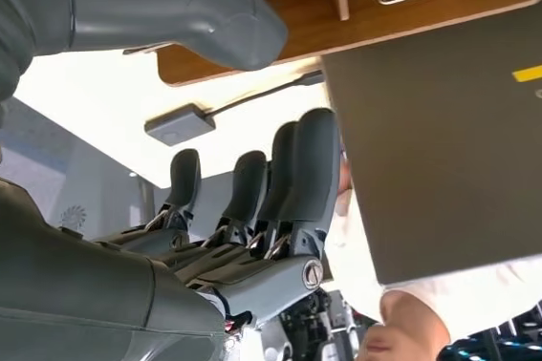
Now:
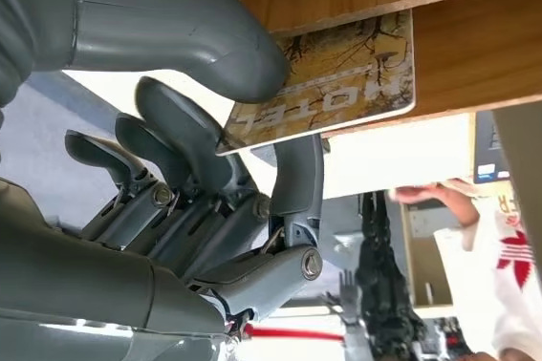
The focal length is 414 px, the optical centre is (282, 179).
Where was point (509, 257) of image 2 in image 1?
hidden
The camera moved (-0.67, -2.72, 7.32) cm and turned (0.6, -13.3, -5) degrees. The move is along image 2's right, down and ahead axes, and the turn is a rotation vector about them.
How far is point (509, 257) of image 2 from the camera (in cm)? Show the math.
Match in image 1: hidden, so can't triangulate
Depth by eye: about 78.0 cm
